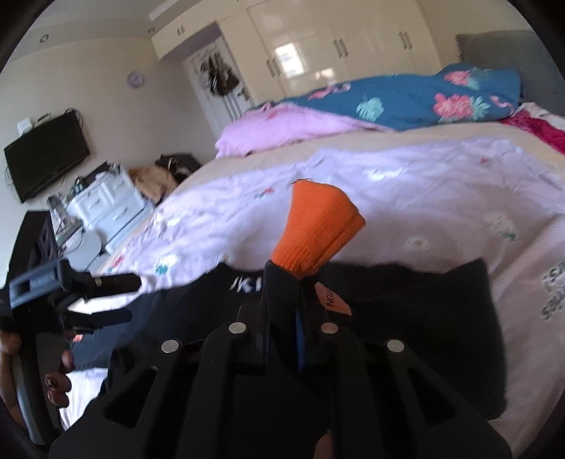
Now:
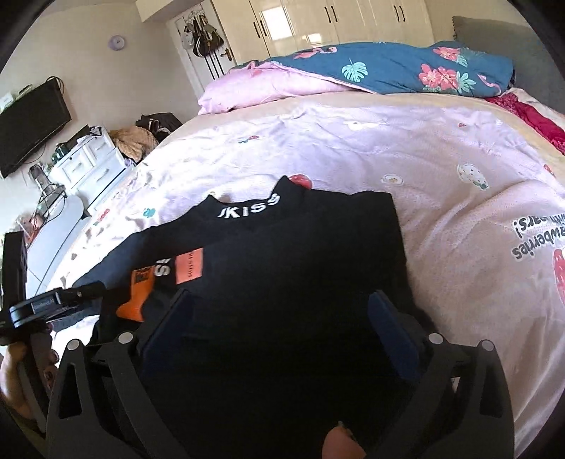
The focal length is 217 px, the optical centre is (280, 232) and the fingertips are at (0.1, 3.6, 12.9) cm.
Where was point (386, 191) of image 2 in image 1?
[412, 261]
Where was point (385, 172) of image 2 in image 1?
[410, 234]
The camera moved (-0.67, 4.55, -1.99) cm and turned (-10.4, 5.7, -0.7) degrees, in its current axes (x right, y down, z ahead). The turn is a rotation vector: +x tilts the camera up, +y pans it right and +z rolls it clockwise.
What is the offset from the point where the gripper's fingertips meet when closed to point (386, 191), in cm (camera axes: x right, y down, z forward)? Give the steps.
Same point in image 1: (412, 261)
Lens distortion: too large to triangulate
Estimated depth ≈ 26.7 cm
Right of the camera ≈ 14.4 cm
Down from the camera ≈ -5.6 cm
Offset = (right, down, depth) − fingertips = (14.4, -5.6, 26.7) − (0.1, 3.6, 12.9) = (14.3, -9.2, 13.8) cm
Between the fingers? no
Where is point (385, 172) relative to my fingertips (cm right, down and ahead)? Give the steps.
Same point in image 1: (410, 234)
Lens distortion: too large to triangulate
Estimated depth ≈ 29.4 cm
Right of the camera ≈ 16.0 cm
Down from the camera ≈ -9.0 cm
Offset = (right, down, depth) − fingertips = (16.0, -9.0, 29.4) − (0.1, 3.6, 12.9) = (15.9, -12.6, 16.5) cm
Between the fingers? no
